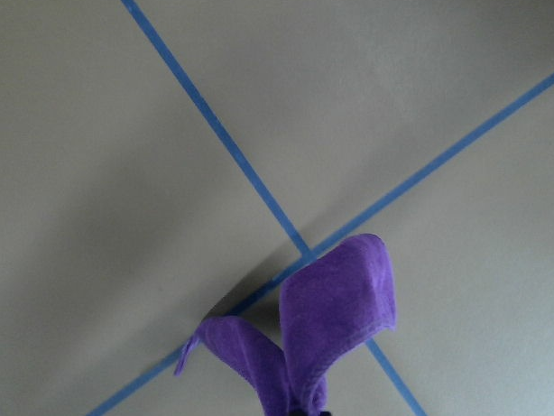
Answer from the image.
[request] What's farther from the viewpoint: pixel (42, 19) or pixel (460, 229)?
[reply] Pixel (460, 229).
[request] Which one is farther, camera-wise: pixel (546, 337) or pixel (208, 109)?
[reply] Pixel (546, 337).
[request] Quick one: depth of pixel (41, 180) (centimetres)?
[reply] Approximately 38.5 cm.
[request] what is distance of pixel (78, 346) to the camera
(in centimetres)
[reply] Approximately 40.3 cm.
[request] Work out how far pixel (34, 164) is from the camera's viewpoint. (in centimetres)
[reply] Approximately 38.4 cm.
